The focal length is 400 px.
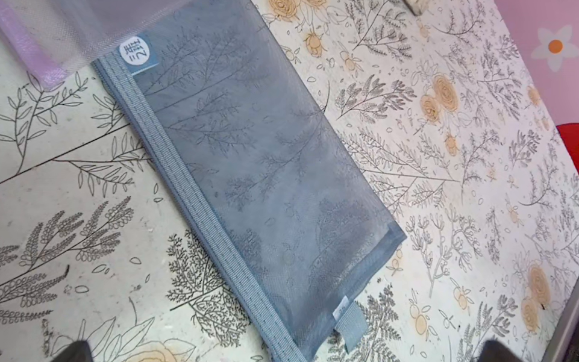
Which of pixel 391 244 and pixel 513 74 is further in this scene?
pixel 513 74

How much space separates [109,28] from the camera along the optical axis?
8.34 inches

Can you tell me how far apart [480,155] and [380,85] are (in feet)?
0.463

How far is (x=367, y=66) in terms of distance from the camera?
334mm

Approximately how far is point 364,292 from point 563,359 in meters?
0.248

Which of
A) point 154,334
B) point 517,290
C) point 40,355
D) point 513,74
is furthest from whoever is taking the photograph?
point 513,74

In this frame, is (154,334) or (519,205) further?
(519,205)

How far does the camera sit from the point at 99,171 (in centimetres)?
19.6

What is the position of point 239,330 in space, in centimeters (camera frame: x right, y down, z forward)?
(-2.6, 7.1, 22.2)

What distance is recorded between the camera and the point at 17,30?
0.186 m

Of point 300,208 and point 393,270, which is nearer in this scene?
point 300,208

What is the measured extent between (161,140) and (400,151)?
19.9cm

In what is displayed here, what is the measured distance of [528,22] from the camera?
0.558 metres

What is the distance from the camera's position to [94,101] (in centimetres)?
20.1

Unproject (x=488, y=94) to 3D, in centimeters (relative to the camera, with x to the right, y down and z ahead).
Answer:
(22.6, -9.2, 44.9)

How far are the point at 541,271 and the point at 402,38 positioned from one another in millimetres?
257

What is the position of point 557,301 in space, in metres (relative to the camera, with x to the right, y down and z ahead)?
(0.267, 0.109, 0.418)

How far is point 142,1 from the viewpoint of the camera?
0.227m

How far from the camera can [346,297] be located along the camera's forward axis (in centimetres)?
26.5

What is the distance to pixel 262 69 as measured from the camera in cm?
26.7

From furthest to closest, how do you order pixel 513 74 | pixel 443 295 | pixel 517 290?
pixel 513 74 > pixel 517 290 > pixel 443 295

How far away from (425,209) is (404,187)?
0.026 m

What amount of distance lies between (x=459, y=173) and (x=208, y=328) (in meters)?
0.266
